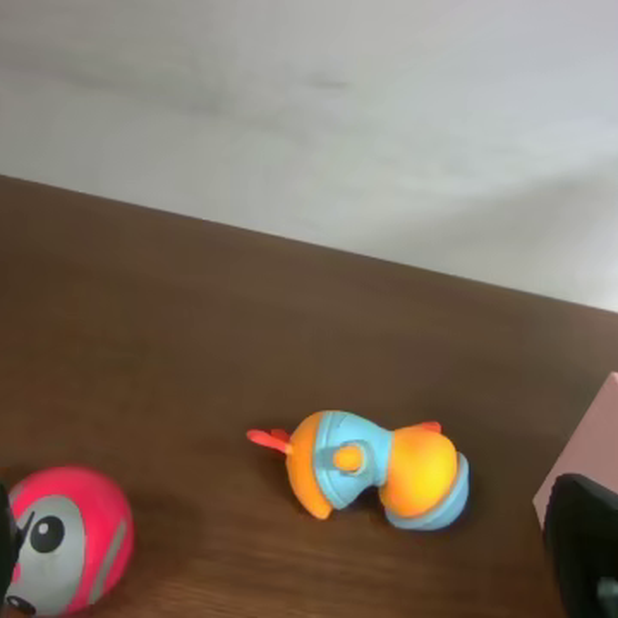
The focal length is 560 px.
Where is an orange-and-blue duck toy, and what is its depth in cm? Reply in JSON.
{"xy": [347, 455], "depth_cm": 28.2}
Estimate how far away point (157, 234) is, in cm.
57.8
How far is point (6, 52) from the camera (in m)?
0.569
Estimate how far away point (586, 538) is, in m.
0.084
